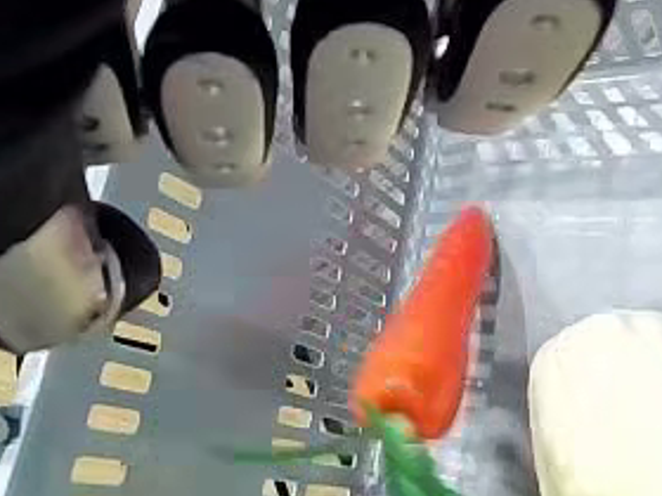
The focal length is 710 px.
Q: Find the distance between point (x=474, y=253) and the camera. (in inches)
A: 12.2
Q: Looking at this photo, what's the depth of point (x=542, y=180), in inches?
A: 12.6
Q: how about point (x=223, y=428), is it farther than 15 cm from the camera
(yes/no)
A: yes
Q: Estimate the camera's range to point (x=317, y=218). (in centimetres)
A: 26.9
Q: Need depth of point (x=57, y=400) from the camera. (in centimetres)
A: 18.2
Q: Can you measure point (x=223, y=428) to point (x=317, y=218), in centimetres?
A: 8.3
